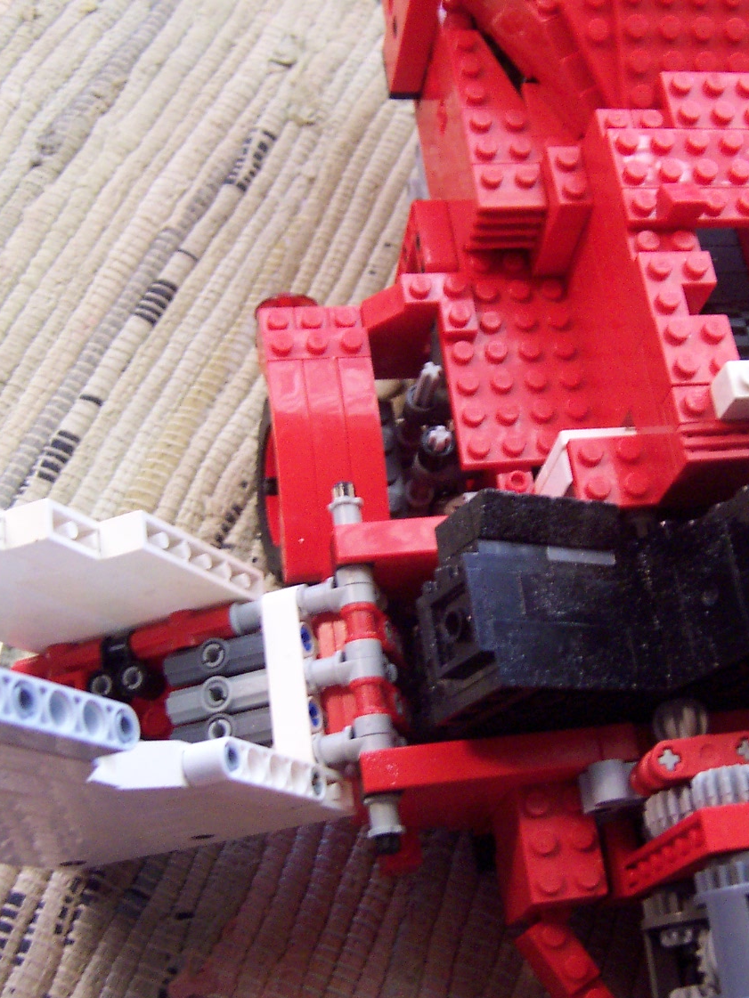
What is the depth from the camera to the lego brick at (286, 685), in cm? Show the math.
Opposite edges: (277, 590), (294, 758)
Physical size parallel to the image plane ≈ 3.4 cm
Size in the image = √((294 − 277)² + (758 − 590)²) = 169 px
Focal length ≈ 1400 px
Depth = focal length × physical size ÷ size in the image = 1400 × 3.4 ÷ 169 = 28.2 cm
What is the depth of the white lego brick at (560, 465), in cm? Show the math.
Opposite edges: (536, 494), (613, 427)
Physical size parallel to the image plane ≈ 2.3 cm
Size in the image = √((613 − 536)² + (494 − 427)²) = 102 px
Depth = focal length × physical size ÷ size in the image = 1400 × 2.3 ÷ 102 = 31.6 cm
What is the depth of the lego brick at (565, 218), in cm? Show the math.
Opposite edges: (570, 145), (558, 275)
Physical size parallel to the image plane ≈ 3.0 cm
Size in the image = √((570 − 558)² + (275 − 145)²) = 131 px
Depth = focal length × physical size ÷ size in the image = 1400 × 3.0 ÷ 131 = 32.1 cm
